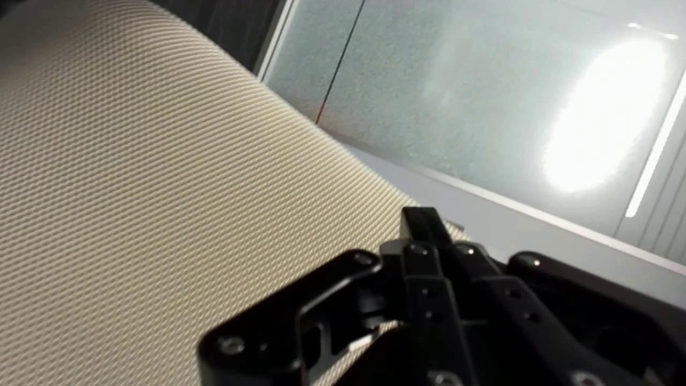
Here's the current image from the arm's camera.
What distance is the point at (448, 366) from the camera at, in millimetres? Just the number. 71
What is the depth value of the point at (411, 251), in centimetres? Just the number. 12.6
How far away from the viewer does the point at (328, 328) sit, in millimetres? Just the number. 112
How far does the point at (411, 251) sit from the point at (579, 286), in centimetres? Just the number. 4.7
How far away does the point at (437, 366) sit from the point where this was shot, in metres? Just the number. 0.071
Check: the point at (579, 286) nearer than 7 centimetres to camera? Nope
